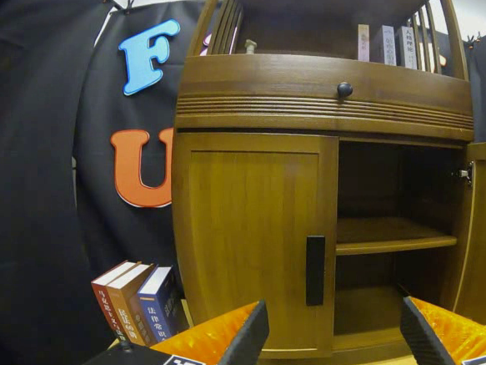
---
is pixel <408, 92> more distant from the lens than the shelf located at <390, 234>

No

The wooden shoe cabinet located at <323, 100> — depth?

15.7 inches

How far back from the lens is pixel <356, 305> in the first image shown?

25.0 inches

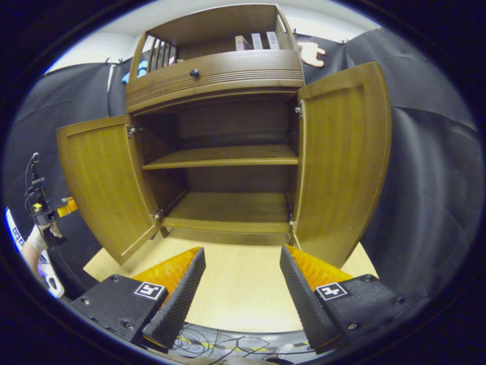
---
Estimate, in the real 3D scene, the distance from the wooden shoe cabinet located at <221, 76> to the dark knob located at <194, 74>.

3.0 inches

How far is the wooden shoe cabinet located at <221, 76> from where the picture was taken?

13.7 inches

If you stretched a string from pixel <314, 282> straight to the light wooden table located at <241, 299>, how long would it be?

17.7 inches

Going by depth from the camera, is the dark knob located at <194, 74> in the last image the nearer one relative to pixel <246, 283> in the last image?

Yes

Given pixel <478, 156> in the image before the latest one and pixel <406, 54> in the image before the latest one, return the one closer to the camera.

Pixel <478, 156> in the image before the latest one

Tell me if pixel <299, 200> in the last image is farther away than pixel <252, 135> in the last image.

No

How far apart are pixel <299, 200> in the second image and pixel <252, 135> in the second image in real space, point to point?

15.5 inches

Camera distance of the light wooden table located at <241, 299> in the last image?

14.9 inches

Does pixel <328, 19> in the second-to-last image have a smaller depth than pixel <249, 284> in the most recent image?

No

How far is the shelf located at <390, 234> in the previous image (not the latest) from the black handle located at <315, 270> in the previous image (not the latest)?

7.9 inches

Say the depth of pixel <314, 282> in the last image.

3.2 inches

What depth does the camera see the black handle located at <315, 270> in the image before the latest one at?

16.0 inches

